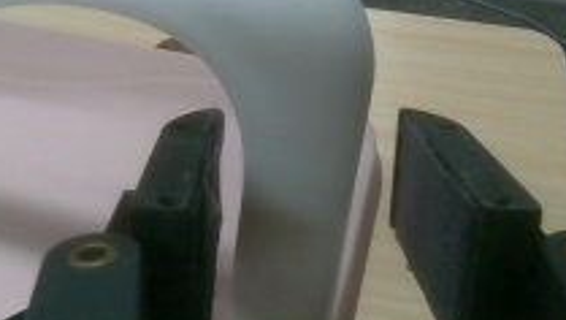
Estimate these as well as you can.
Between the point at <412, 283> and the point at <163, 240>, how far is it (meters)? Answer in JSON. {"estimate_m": 0.238}
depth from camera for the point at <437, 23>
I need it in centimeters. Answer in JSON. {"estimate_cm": 42.1}
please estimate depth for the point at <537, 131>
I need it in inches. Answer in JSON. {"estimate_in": 13.9}
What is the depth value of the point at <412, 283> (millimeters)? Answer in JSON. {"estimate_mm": 289}
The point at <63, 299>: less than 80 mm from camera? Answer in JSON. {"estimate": true}
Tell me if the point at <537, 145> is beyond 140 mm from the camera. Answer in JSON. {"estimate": true}
